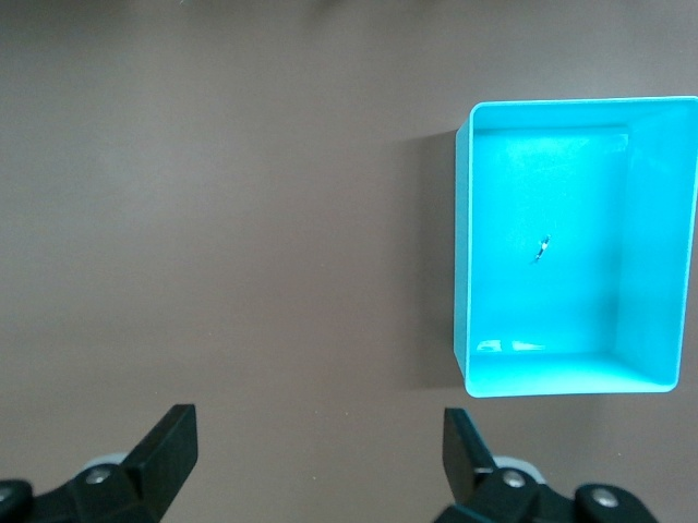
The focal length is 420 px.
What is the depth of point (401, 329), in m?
0.572
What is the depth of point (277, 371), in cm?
58.2
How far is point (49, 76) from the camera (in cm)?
52.5
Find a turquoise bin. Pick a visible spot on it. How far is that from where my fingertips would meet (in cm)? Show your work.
Where the fingertips would meet: pixel (323, 416), depth: about 16.4 cm
Turquoise bin: pixel (575, 190), depth: about 53.9 cm
Ahead = object depth - fingertip depth = 53.9 - 16.4 = 37.5 cm
Right of the fingertips: about 29.8 cm
Down from the fingertips: about -15.4 cm
Straight-line distance = sqrt(ahead^2 + right^2 + down^2) = sqrt(37.5^2 + 29.8^2 + (-15.4)^2) = 50.3 cm
